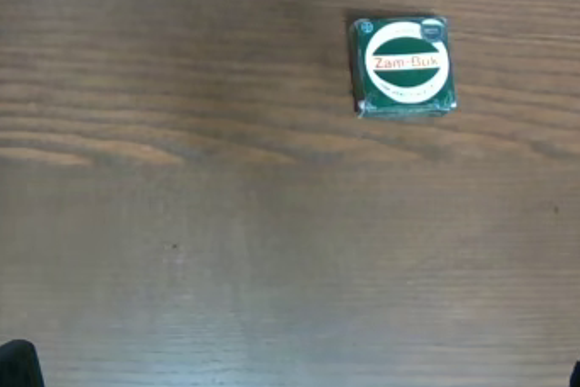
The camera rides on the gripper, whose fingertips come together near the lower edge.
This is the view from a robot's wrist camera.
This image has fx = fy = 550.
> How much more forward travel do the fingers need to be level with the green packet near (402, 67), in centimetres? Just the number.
28.6
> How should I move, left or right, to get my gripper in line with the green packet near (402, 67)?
right
